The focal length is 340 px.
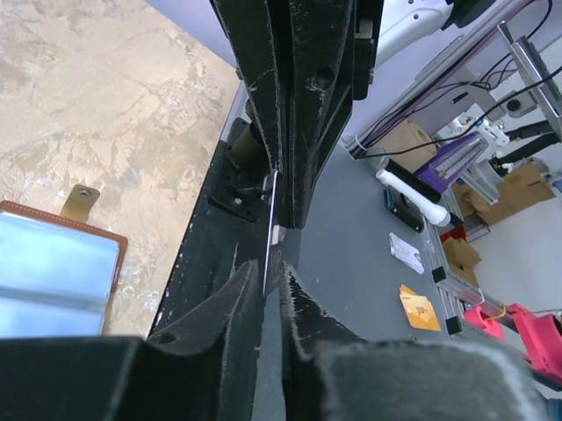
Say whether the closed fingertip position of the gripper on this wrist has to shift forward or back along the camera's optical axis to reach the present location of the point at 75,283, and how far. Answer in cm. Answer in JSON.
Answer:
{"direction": "forward", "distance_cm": 12.6}

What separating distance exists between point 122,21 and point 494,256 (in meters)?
2.814

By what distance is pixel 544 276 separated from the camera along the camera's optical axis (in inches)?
86.02

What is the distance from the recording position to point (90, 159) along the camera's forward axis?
1.177 feet

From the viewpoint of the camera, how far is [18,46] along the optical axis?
37.8 centimetres

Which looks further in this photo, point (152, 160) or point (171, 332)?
point (152, 160)

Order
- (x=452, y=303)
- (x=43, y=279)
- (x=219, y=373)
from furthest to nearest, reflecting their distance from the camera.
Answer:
(x=452, y=303) > (x=43, y=279) > (x=219, y=373)

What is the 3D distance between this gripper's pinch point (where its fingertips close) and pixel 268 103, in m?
0.073

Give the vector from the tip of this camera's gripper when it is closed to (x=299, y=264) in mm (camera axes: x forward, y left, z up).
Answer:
(319, -26, -45)

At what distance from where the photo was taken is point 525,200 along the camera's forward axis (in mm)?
2507

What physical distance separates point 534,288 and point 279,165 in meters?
2.642

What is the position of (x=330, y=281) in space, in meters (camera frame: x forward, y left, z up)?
(0.489, -0.063, -0.098)

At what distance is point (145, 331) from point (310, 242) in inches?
10.58

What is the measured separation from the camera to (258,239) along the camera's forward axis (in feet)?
1.454

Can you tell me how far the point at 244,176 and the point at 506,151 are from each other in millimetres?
1279

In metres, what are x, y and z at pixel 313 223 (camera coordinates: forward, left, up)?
(0.540, -0.041, -0.015)

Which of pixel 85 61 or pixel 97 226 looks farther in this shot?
pixel 85 61

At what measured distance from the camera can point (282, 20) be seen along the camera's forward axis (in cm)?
13.1

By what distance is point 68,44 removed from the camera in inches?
16.79

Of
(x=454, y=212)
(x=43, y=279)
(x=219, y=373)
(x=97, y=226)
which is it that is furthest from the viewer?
(x=454, y=212)

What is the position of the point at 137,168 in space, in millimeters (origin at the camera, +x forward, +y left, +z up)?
(391, 171, 51)

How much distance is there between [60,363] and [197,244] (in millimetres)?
363

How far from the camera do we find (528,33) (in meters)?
0.593

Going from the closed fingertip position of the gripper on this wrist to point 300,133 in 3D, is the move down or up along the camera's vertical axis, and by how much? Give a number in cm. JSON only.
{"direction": "up", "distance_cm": 6.0}

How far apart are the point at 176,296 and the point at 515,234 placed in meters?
2.833

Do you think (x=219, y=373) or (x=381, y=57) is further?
(x=381, y=57)

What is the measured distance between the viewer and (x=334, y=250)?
53.7cm
